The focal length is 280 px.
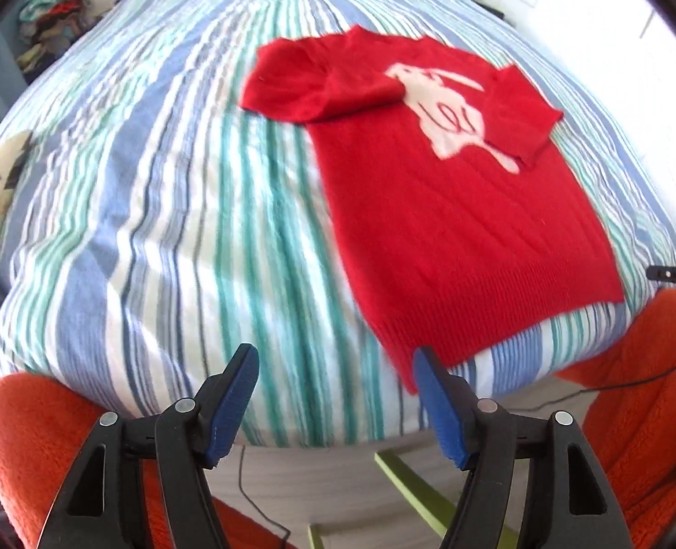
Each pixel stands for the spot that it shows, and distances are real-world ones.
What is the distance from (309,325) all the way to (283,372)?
0.109ft

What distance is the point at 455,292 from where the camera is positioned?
0.596 feet

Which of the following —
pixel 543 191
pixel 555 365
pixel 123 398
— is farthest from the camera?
pixel 543 191

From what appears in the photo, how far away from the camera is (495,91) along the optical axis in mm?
299

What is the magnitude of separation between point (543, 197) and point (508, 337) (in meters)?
0.161

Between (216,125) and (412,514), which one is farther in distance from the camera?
(412,514)

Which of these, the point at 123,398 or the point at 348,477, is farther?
the point at 348,477

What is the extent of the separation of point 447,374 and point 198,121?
0.981 ft

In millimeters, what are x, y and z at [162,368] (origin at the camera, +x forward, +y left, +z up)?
(153, 115, -62)

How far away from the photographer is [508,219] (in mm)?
213

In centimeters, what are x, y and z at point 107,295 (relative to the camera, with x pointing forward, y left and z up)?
(16.1, 17.3, -1.6)

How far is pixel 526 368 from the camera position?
0.177m

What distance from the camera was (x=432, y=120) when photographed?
0.835 ft

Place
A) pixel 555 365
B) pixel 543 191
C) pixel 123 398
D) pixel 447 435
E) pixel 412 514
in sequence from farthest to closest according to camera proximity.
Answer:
pixel 412 514, pixel 543 191, pixel 555 365, pixel 123 398, pixel 447 435

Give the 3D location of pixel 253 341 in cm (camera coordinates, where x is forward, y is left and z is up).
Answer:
(16.5, 5.2, -4.1)

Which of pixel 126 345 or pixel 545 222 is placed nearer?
pixel 126 345

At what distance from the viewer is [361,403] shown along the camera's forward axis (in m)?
0.162

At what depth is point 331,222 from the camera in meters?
0.200

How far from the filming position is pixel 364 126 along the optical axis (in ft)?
0.786

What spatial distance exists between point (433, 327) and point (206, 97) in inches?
12.76

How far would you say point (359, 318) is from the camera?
0.176 metres

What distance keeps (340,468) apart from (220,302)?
77.2 cm

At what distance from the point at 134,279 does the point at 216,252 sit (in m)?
0.070
